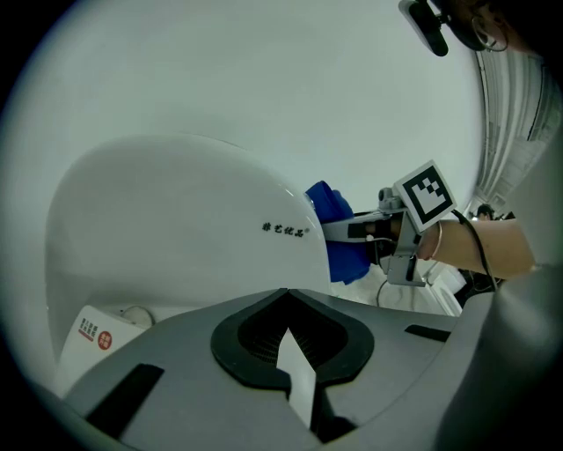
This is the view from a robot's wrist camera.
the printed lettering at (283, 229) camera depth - 5.4in
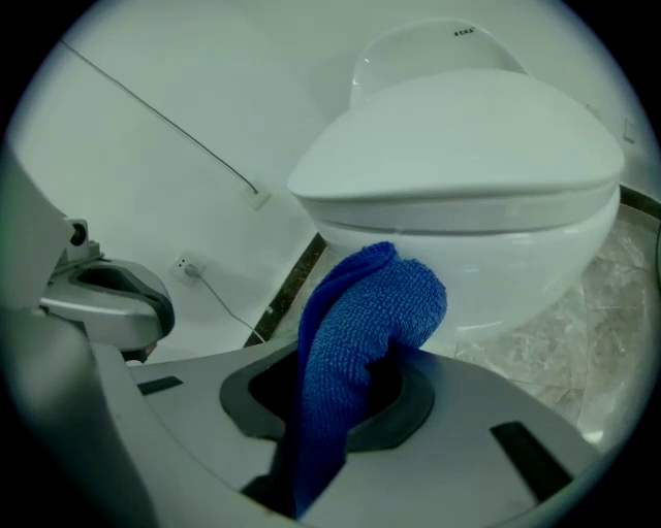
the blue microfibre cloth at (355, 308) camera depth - 2.7in
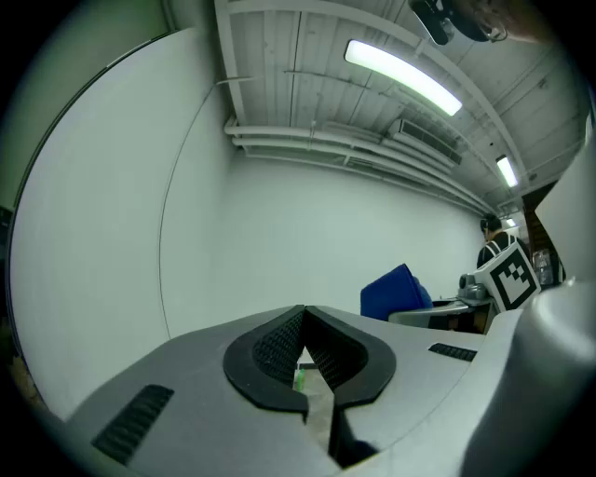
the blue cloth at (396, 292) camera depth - 6.3in
